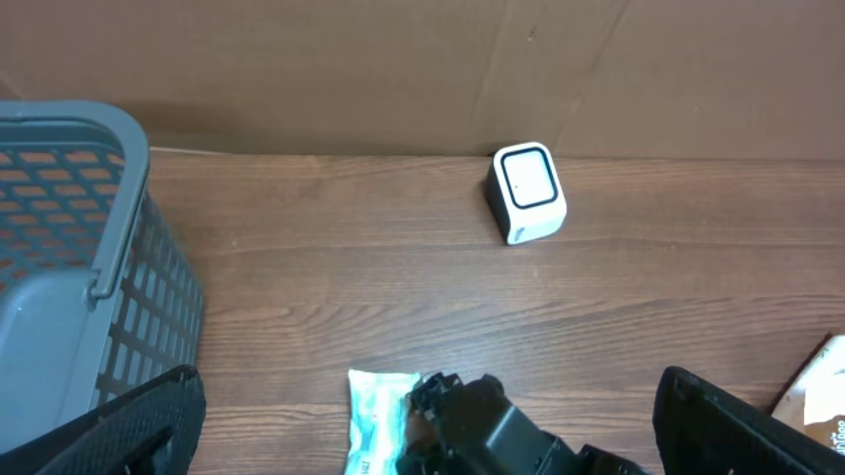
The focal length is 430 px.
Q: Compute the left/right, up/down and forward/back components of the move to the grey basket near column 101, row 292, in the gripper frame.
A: Move the gripper 8.7 inches to the left, 3.5 inches down and 6.8 inches forward.
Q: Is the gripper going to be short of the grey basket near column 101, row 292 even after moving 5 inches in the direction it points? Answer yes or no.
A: Yes.
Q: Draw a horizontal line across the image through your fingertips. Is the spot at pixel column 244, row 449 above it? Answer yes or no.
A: No.
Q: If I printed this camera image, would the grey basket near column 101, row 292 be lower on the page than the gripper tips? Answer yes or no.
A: No.
